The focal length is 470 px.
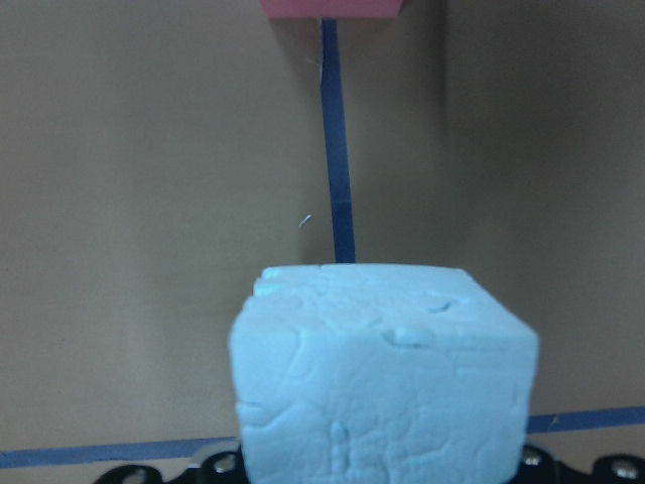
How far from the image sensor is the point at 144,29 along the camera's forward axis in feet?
0.701

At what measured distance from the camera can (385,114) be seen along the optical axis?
21.8 centimetres

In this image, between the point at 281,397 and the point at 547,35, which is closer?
the point at 281,397

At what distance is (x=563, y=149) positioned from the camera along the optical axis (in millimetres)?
219

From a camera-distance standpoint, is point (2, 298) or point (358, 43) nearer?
point (358, 43)

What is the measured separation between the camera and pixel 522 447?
115mm

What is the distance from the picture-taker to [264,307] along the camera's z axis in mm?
114

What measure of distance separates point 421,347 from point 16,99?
223mm

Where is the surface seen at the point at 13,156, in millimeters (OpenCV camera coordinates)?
(-150, -42, 224)

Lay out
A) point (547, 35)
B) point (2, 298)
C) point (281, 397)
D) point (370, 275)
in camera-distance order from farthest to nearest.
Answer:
point (2, 298) → point (547, 35) → point (370, 275) → point (281, 397)

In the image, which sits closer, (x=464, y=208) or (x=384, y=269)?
(x=384, y=269)

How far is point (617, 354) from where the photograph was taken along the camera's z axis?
0.767ft

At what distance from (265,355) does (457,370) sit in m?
0.043

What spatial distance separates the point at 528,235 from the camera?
225 mm

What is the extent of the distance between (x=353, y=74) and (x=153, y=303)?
0.484ft

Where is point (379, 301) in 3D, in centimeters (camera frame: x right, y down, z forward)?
(1.4, 1.5, 12.3)

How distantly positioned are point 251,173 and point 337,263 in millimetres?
60

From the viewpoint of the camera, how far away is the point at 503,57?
0.213 meters

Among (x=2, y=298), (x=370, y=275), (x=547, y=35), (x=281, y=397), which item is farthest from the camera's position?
(x=2, y=298)

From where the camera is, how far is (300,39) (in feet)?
0.699

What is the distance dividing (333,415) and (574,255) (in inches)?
6.86

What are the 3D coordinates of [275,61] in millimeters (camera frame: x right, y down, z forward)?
(-23, -84, 215)

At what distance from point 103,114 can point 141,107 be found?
0.019 meters
